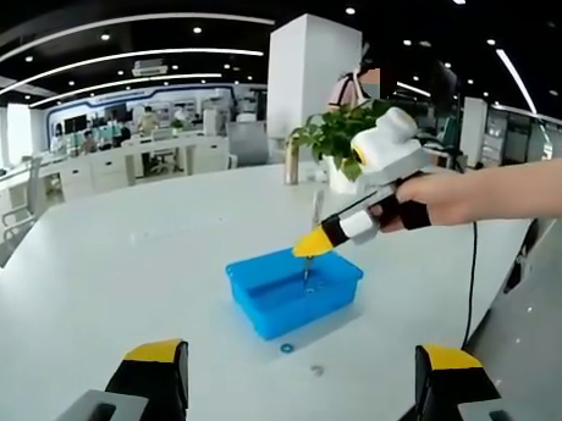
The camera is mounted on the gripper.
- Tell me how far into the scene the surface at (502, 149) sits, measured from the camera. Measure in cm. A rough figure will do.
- 435 centimeters
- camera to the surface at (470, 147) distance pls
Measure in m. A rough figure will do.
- 4.91 meters
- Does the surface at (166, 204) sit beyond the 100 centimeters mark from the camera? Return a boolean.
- false
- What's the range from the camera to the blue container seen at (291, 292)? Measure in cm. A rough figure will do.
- 39 centimeters
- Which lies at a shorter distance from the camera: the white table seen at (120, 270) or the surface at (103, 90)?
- the white table seen at (120, 270)
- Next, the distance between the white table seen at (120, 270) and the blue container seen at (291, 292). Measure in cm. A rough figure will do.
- 34 centimeters
